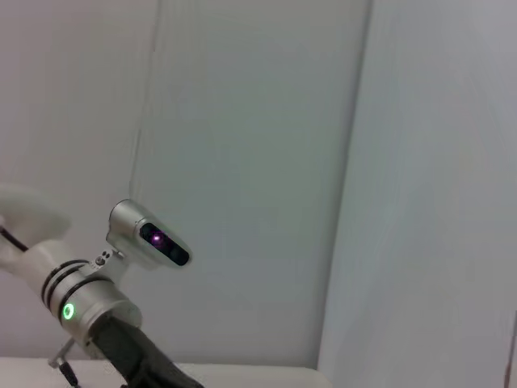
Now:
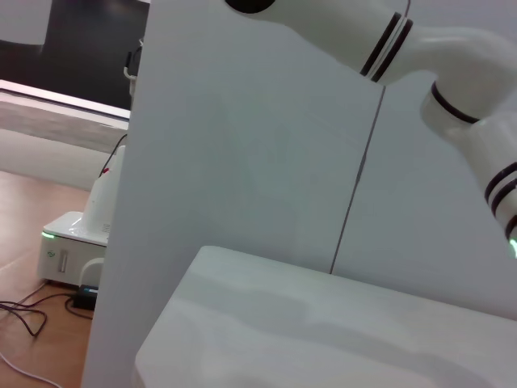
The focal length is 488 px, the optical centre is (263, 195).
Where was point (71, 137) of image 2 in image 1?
out of view
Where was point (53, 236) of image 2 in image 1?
out of view
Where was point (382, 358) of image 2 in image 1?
out of view
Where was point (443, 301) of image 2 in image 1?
[222, 367]
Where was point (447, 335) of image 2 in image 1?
out of view
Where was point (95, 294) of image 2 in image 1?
out of view
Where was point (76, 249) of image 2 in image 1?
out of view
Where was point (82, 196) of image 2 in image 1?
out of view
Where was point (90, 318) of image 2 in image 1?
out of view
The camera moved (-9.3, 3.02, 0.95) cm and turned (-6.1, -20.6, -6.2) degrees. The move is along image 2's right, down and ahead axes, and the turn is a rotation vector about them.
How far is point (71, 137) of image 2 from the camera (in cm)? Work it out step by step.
Same point in image 1: out of view, so can't triangulate
Depth by eye ~ 469.0 cm
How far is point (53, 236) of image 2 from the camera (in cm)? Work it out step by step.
Same point in image 1: out of view, so can't triangulate
Depth by eye ~ 205.8 cm
